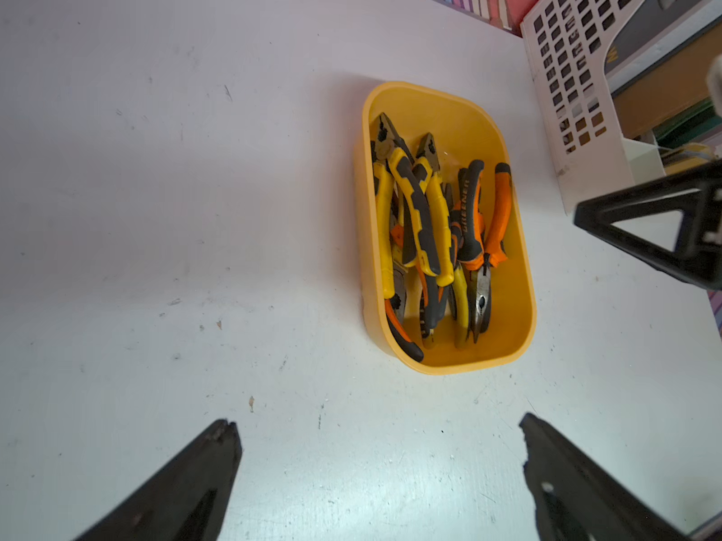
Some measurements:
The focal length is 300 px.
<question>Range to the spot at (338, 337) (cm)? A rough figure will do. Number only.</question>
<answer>27</answer>
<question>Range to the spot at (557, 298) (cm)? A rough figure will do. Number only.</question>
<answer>38</answer>
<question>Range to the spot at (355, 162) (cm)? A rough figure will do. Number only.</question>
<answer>30</answer>
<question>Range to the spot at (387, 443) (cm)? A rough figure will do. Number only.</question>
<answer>27</answer>
